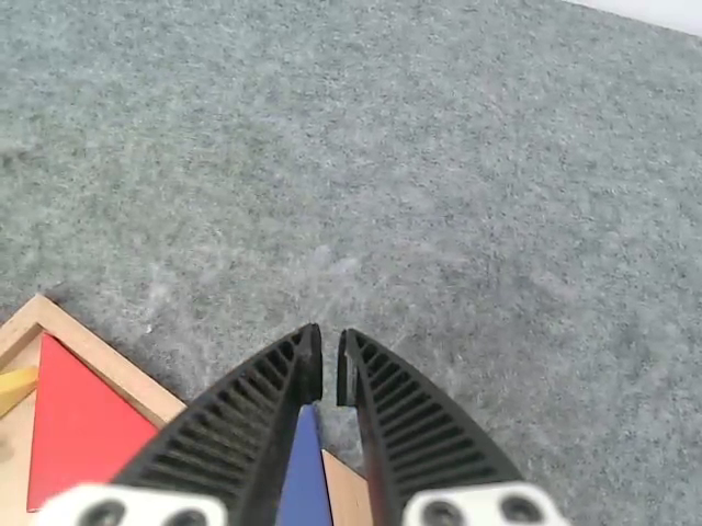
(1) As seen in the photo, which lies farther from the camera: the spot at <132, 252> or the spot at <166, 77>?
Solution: spot at <166, 77>
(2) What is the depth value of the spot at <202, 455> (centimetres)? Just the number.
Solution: 8.7
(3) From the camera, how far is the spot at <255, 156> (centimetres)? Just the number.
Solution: 25.9
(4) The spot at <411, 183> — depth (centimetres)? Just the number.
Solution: 26.8
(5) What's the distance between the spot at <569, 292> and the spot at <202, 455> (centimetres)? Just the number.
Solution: 22.0
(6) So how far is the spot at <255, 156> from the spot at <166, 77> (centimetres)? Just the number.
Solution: 6.7
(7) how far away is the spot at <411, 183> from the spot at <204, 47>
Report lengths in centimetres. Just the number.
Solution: 13.9
